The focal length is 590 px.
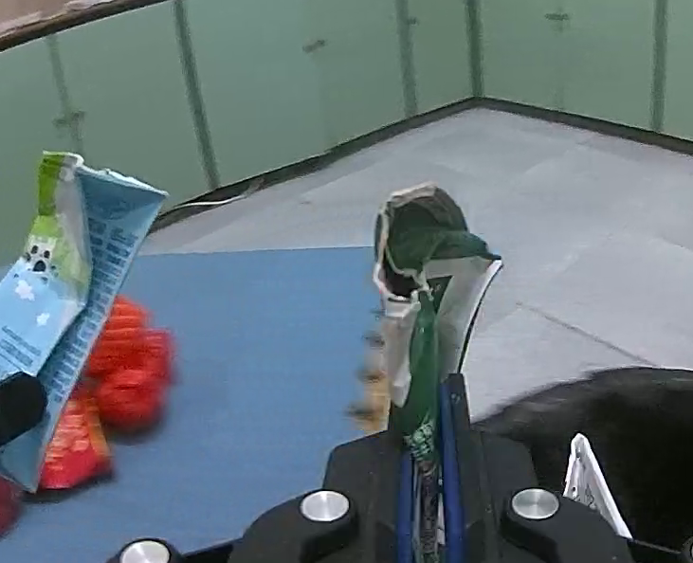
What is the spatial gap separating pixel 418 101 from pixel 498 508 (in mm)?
2517

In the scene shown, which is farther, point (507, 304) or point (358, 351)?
point (507, 304)

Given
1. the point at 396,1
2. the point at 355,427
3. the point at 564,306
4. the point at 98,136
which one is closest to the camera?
the point at 355,427

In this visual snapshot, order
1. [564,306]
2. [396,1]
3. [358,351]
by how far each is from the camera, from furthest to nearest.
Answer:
[396,1] → [564,306] → [358,351]

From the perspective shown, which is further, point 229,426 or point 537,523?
point 229,426

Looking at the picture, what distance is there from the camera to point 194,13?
5.647ft

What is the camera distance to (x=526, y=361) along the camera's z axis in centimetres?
114.5

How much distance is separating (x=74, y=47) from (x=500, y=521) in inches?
72.59

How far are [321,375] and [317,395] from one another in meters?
0.02

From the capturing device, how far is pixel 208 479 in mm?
353

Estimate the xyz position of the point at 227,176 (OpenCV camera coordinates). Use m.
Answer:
(-0.429, -0.367, 2.034)

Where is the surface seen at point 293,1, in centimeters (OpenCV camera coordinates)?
(-21.3, -99.1, 190.7)

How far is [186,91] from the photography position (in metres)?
1.82

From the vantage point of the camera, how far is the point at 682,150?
6.273 ft

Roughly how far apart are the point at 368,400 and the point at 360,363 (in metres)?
0.04

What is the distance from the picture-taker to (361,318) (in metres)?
0.47

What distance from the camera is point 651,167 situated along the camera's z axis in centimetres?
183.2

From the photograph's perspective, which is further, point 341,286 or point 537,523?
point 341,286

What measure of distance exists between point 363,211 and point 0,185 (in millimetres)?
1171

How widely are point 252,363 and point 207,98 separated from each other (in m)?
1.63

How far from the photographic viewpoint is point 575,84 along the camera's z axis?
217.6cm

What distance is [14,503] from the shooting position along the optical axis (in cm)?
34.5

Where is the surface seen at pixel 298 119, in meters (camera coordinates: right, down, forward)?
(-0.188, -0.596, 2.109)
